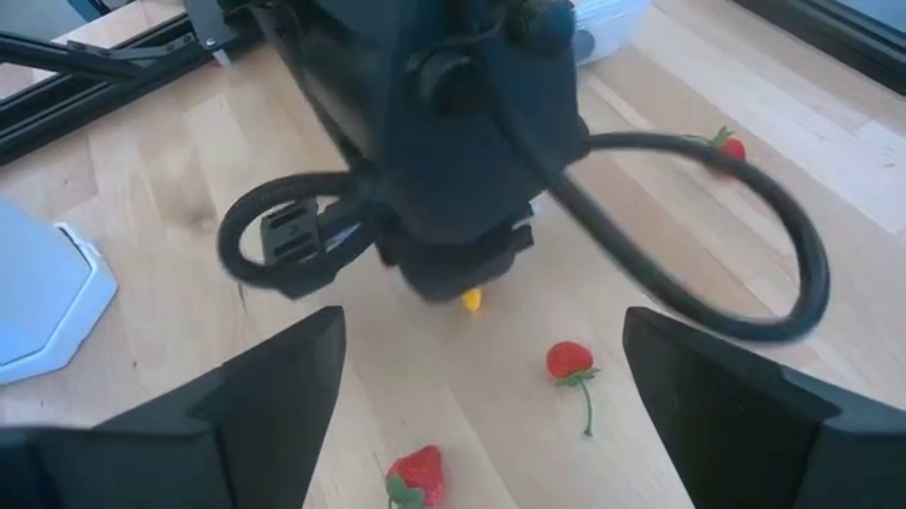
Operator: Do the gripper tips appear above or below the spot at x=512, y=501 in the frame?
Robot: In the frame, the gripper tips are above the spot at x=512, y=501.
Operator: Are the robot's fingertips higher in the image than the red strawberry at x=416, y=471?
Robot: Yes.
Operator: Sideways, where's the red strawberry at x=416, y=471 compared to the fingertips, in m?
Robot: 0.030 metres to the left to line up with the red strawberry at x=416, y=471.
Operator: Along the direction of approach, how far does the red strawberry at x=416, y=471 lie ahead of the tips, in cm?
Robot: Around 8.8 centimetres to go.
